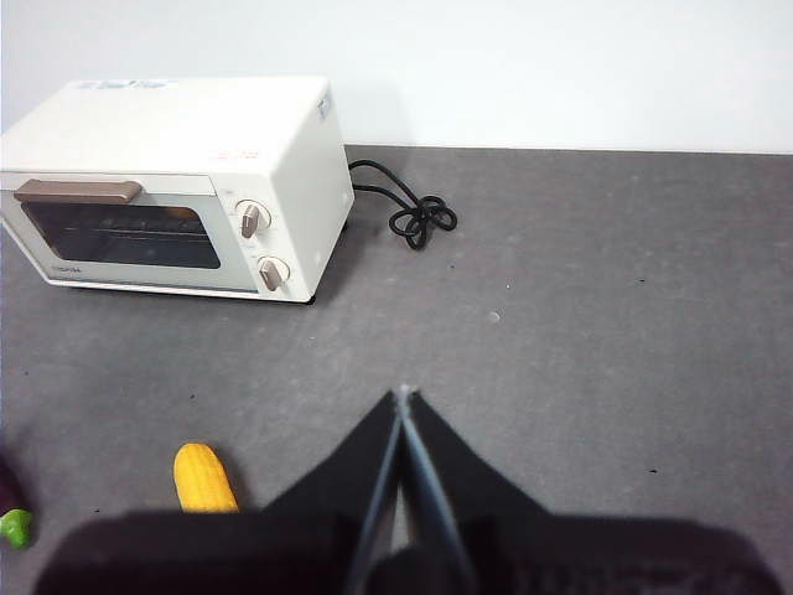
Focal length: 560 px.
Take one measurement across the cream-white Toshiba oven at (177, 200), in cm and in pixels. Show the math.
Real size ≈ 26.9 cm
Endpoints: (177, 81), (177, 293)
Size in pixels = 293 - 81 = 212 px
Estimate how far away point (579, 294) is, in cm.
66.4
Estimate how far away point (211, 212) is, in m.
0.58
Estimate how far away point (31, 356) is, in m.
0.67
